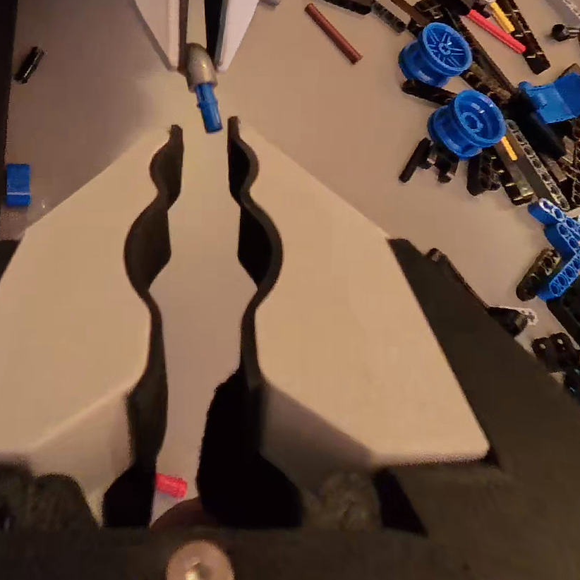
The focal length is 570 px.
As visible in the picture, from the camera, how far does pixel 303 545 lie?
58 millimetres

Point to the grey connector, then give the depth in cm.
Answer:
(200, 65), 13.8 cm

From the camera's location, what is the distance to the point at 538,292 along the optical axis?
0.965 ft

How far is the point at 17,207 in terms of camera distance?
187 millimetres

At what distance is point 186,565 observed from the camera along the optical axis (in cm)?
5.6

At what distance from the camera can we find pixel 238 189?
128 millimetres

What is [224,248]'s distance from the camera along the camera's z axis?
0.223 m

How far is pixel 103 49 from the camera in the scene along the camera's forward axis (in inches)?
8.56
